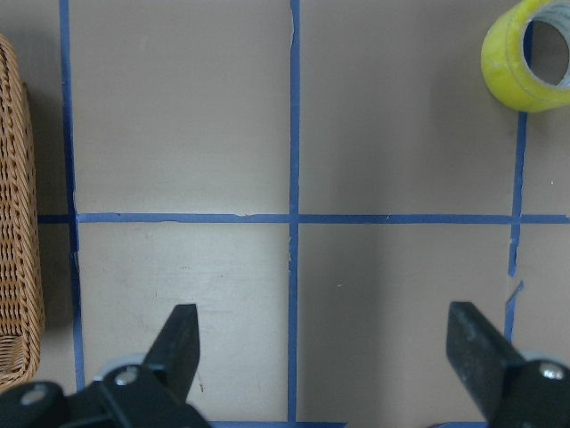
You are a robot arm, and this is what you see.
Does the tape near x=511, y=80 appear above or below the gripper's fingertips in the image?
In the image, the tape near x=511, y=80 is above the gripper's fingertips.
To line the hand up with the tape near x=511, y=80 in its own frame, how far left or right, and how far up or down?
The sideways and vertical offset from the gripper's axis to the tape near x=511, y=80 is 7.4 in right and 4.4 in up.
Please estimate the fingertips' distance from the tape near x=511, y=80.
It's 13.5 in.
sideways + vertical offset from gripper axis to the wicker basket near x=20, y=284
The gripper should go 10.7 in left and 3.0 in down.
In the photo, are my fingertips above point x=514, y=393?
Yes.
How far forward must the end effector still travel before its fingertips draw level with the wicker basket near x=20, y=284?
That'd be 8.5 in.
